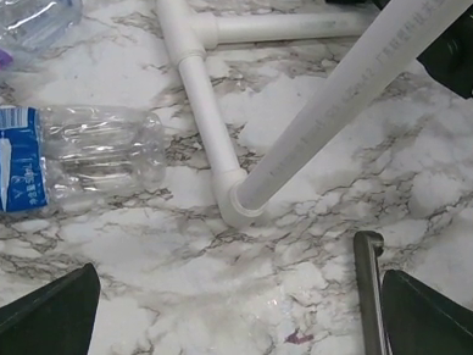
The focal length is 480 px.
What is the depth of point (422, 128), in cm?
54.8
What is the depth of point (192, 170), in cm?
44.2
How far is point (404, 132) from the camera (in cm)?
53.8
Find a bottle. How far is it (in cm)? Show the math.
Location: (1, 159)
Endpoints: (14, 107), (16, 211)
Apparent size = sqrt((16 - 14)**2 + (211 - 107)**2) = 104 px
Physical size ~ 8.1 cm
Distance = focal length * physical size / apparent size = 480 * 8.1 / 104 = 37.4 cm
